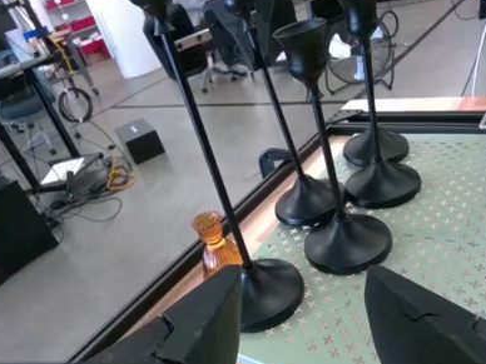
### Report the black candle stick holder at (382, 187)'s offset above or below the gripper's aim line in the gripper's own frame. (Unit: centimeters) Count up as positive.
-4.5

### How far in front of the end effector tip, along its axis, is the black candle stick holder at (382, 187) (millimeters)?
244

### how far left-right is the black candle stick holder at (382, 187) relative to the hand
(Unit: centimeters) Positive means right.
8.9

